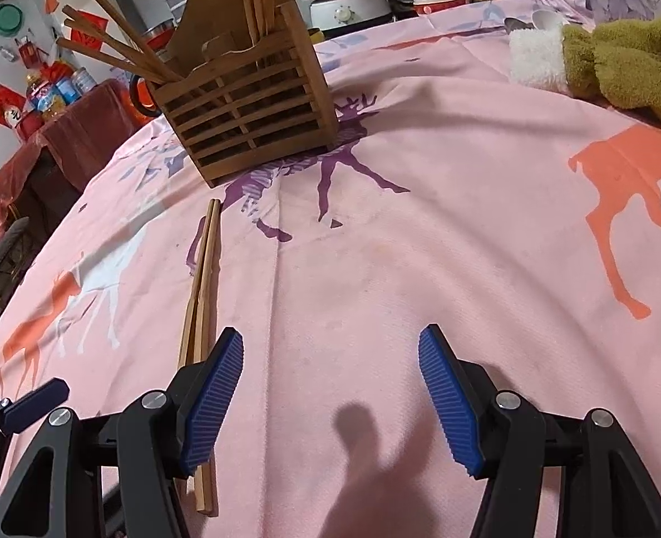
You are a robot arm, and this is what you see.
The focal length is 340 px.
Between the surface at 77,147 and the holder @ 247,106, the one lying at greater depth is the surface at 77,147.
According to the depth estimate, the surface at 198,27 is 26 centimetres from the camera.
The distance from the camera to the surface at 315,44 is 58 centimetres.
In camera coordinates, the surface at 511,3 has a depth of 42 centimetres.
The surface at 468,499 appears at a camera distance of 9 centimetres.
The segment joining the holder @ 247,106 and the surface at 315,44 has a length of 43 centimetres.
